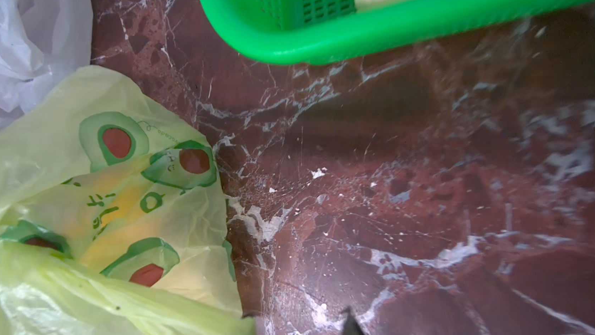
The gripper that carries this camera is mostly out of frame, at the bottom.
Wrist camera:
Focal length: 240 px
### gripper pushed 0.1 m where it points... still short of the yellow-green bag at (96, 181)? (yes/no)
No.

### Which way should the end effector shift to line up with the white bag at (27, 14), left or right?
left

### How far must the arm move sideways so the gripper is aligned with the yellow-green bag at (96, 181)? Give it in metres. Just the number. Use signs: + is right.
-0.137

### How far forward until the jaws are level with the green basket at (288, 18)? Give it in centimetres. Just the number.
20.8

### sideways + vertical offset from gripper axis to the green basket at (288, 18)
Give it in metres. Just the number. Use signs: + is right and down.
-0.010, -0.121

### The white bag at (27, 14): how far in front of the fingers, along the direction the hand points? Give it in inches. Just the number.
8.0

